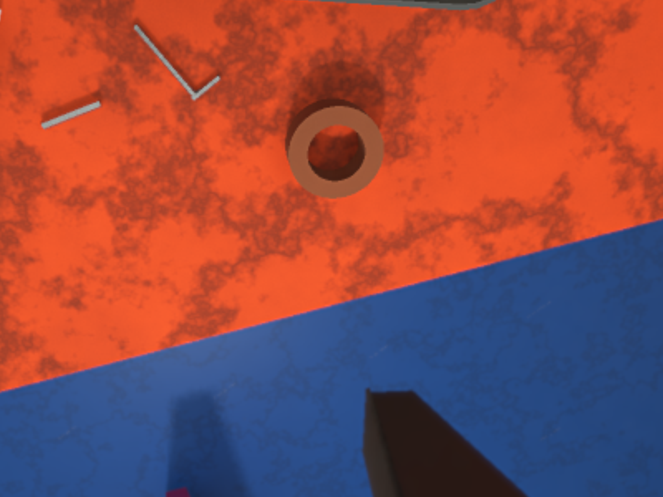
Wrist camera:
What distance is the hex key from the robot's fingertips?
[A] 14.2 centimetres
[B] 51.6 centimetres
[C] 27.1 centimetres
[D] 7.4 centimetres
[C]
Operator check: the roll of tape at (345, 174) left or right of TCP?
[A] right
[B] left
[A]
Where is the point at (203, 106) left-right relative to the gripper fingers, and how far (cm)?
right: 1.0 centimetres
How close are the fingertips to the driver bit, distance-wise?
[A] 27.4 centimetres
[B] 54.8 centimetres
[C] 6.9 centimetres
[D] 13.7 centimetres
[A]
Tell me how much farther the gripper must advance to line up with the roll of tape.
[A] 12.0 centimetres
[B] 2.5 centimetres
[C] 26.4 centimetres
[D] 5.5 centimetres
[C]
